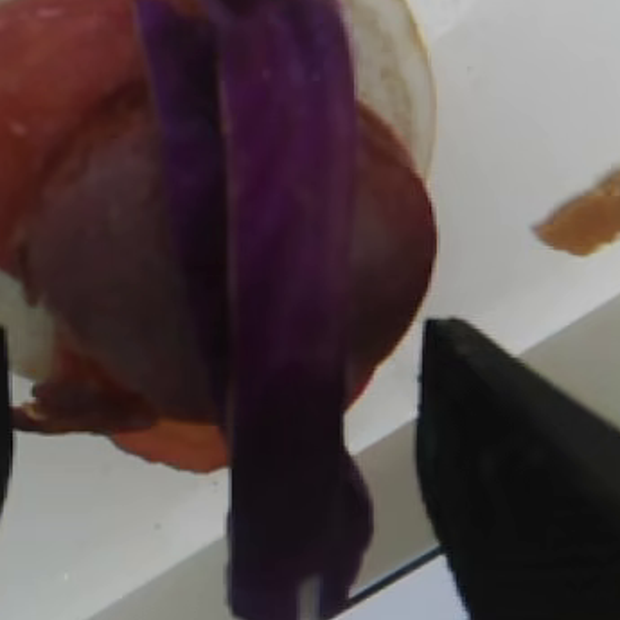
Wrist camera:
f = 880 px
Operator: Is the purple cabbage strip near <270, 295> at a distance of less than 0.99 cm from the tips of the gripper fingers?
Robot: no
